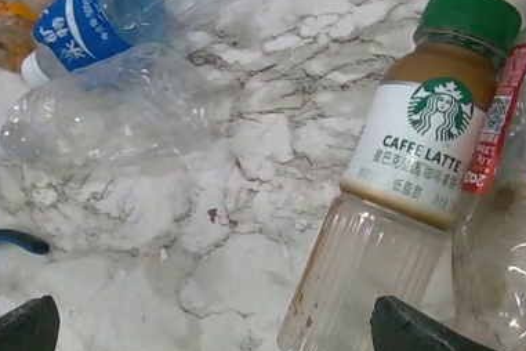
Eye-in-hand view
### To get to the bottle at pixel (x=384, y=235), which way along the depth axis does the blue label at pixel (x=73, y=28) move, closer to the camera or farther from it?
closer

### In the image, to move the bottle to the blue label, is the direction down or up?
up

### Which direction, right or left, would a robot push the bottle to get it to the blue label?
left

